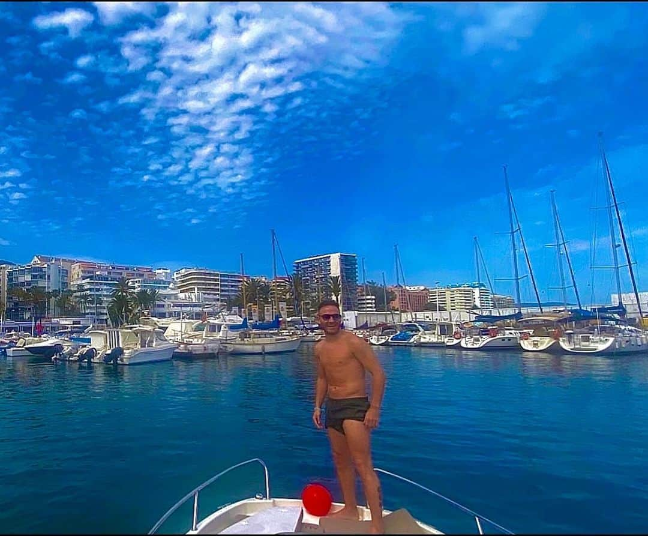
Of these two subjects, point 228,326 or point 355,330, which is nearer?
point 228,326

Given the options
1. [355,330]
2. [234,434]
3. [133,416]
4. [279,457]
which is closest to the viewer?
[279,457]

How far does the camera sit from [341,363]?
4367 mm

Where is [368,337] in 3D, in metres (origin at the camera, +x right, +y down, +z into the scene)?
(5.97, 9.34, 67.12)

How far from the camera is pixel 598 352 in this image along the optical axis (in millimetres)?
39594

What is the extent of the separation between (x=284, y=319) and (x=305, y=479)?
217 ft

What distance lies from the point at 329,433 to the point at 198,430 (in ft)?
36.3

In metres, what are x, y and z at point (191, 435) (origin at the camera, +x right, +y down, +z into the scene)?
(-3.67, 4.62, 13.68)

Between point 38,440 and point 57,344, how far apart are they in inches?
1559

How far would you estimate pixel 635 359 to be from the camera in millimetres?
37344

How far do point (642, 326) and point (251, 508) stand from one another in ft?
161

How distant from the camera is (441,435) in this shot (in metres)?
12.9

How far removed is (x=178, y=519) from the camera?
6.68 m

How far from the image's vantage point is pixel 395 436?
42.3 ft

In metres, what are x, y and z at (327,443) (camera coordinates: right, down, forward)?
(0.10, 4.29, 12.13)

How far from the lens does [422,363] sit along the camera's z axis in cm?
3759

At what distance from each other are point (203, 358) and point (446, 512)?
41.2 m

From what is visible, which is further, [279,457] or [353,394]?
[279,457]

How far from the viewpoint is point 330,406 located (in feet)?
14.7

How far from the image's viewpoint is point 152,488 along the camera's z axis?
8.68 metres

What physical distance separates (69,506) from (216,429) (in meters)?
6.96

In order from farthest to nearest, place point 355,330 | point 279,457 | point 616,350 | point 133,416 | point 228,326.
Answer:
point 355,330 > point 228,326 > point 616,350 > point 133,416 > point 279,457

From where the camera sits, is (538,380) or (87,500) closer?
(87,500)
